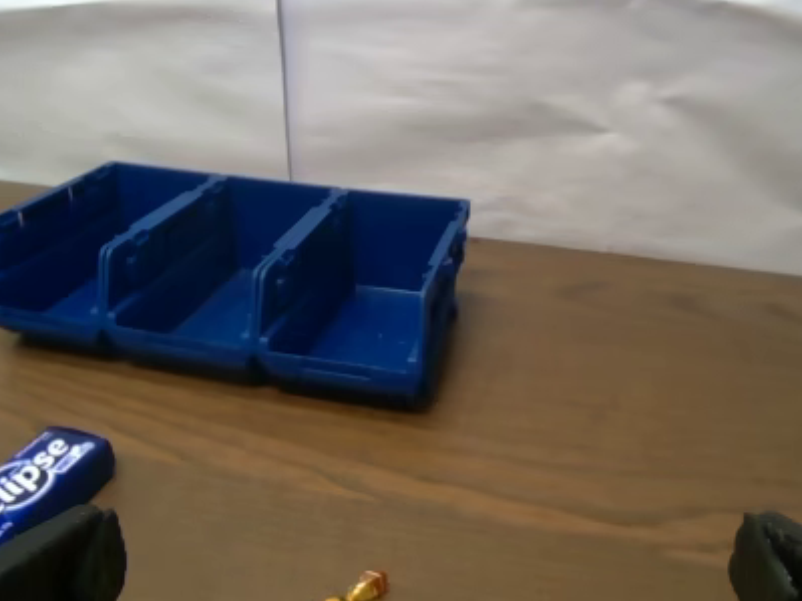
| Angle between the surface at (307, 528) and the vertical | 90° |
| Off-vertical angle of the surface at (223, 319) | 87° |
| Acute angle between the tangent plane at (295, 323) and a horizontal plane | 83° |
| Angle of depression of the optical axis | 29° |
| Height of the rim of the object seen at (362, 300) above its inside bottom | 8 centimeters |
